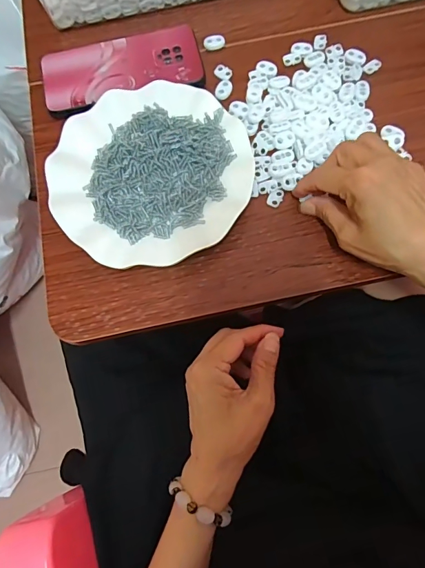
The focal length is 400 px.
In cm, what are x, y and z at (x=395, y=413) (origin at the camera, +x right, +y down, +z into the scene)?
(18.5, 13.1, 39.3)

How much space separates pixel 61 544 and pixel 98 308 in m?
0.204

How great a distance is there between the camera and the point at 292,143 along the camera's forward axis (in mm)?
384

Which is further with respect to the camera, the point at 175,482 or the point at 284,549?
the point at 284,549

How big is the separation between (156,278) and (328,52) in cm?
30.0

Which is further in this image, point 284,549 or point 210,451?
point 284,549

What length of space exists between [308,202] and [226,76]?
171mm

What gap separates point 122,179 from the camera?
37.8 centimetres

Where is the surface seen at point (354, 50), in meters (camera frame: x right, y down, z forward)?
(0.147, -0.241, 0.416)

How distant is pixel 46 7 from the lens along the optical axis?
1.427 feet

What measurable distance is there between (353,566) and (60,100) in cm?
53.1

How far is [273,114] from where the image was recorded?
39.6 cm

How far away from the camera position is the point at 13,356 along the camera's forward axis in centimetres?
84.0

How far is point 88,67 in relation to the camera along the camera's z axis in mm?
425

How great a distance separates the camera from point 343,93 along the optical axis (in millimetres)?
397

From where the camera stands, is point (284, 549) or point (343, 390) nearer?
point (284, 549)

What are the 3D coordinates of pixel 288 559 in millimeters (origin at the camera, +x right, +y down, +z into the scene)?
(71, 256, 357)

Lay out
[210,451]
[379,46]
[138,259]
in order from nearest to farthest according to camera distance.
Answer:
[210,451], [138,259], [379,46]

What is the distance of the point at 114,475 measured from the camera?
1.319 ft

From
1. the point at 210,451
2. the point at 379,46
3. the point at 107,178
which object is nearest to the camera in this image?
the point at 210,451

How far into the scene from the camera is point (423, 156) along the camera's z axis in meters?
0.377

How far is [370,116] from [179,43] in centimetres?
21.1

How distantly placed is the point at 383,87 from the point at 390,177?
0.560 ft
